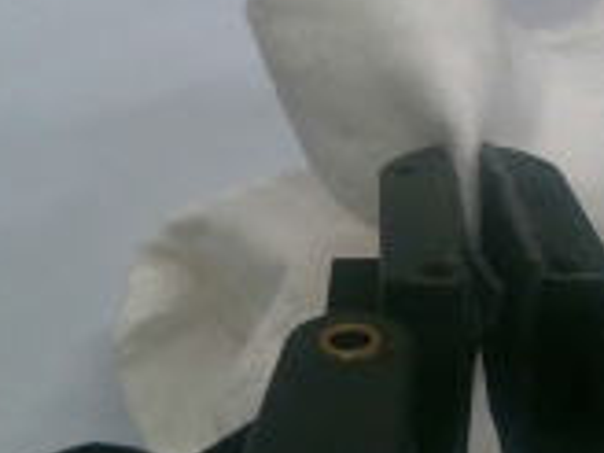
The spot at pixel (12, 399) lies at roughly 17 centimeters from the camera.
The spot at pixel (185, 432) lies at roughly 17 centimeters from the camera.
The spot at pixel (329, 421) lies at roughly 6 centimeters from the camera.
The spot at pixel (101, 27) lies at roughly 23 centimeters from the camera.
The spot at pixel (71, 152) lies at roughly 20 centimeters from the camera.
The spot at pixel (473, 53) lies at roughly 12 centimeters from the camera.
